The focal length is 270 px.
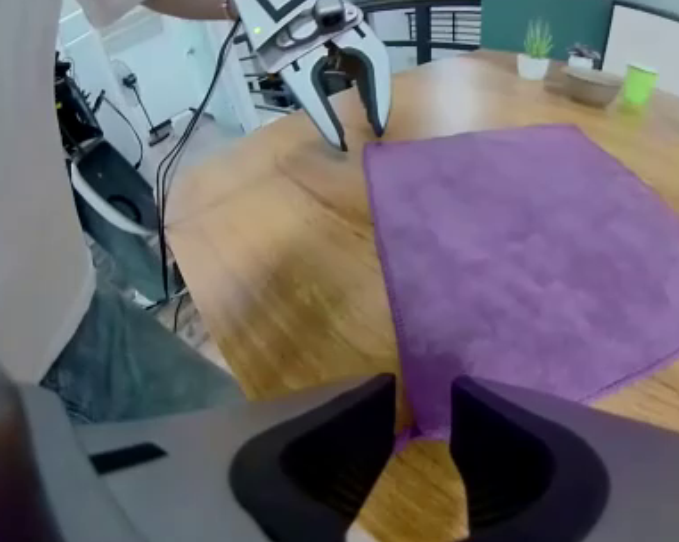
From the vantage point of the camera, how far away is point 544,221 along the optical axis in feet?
0.535

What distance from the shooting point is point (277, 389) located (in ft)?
0.514

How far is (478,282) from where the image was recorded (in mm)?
153

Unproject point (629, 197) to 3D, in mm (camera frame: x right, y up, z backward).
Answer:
(262, 66, -146)

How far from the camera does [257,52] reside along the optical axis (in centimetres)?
21.0

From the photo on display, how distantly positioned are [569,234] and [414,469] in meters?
0.188

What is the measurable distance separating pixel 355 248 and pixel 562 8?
3.159ft

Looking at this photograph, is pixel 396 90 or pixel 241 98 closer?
pixel 396 90

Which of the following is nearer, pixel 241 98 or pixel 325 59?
pixel 325 59

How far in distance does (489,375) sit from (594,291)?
0.303ft

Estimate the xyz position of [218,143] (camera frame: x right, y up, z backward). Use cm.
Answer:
(-133.4, 128.0, -270.5)

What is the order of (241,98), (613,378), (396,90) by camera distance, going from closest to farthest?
(613,378)
(396,90)
(241,98)

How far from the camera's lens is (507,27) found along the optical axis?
55.1 centimetres

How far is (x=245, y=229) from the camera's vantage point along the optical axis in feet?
0.869

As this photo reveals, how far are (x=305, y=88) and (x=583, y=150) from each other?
31.3cm

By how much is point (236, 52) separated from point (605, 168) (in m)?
3.011

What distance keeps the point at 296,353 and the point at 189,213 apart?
24.9 cm

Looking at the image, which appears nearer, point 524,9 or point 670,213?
point 670,213

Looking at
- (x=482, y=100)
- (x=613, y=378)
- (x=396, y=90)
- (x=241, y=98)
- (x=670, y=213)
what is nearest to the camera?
(x=613, y=378)

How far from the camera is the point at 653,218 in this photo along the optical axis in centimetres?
12.5

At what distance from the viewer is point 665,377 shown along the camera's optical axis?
73 millimetres

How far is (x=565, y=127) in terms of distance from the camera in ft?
0.784

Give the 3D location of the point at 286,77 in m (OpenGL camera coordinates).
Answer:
(-0.061, 0.177, -0.225)
